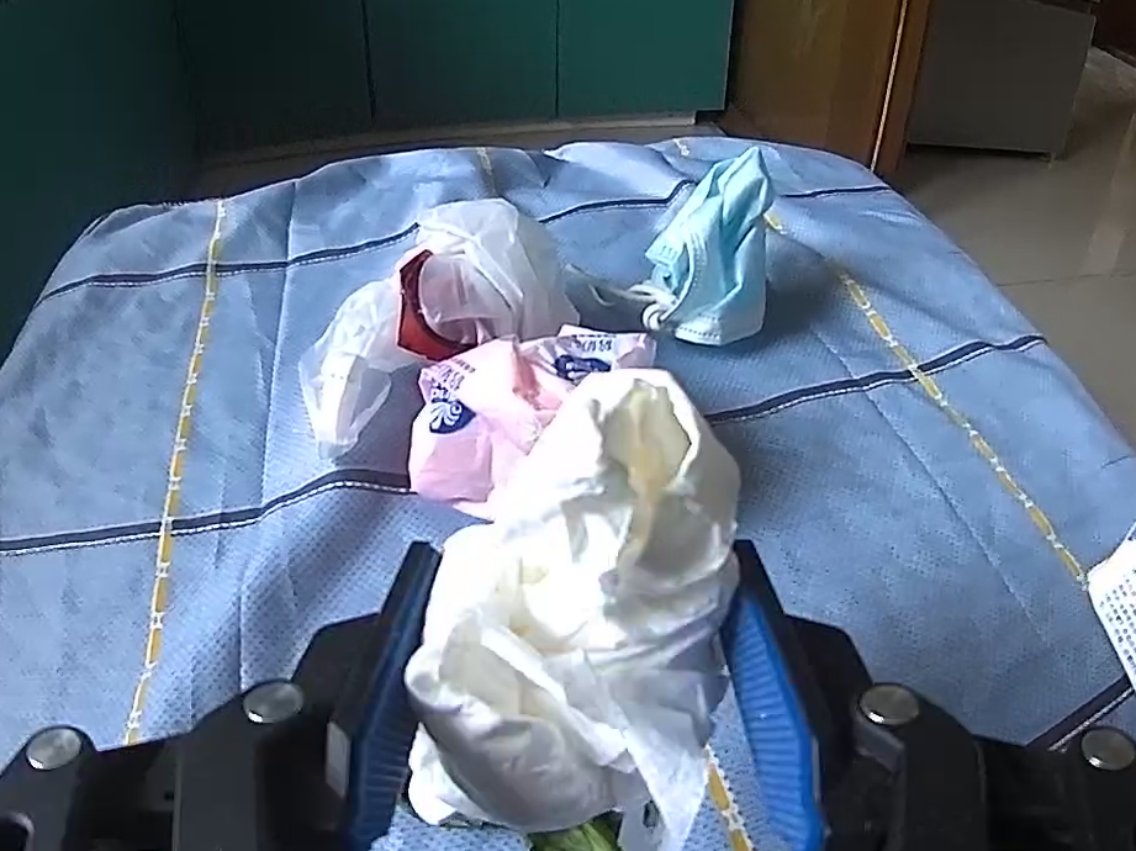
the white tissue @ (563, 678)_width - 41 millimeters
distant one of the pink tissue pack, the white tissue @ (563, 678) - the pink tissue pack
the blue face mask z-depth - 295 millimeters
